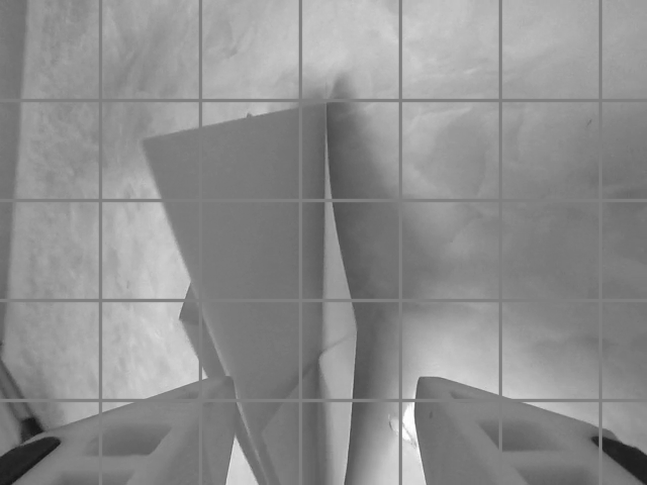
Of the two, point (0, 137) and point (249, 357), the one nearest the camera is point (249, 357).
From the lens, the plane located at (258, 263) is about 14.1 cm away.
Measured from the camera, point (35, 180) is 47.4 cm away.
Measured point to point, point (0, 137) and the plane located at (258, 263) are 61.9 cm apart.
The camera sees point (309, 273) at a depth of 15.7 cm.
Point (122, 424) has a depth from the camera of 7.0 cm.
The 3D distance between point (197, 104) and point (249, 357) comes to 16.5 cm.
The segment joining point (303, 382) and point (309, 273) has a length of 4.3 cm.
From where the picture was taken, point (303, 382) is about 15.6 cm away.
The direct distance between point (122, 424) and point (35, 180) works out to 52.2 cm.
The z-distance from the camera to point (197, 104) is 23.7 cm.
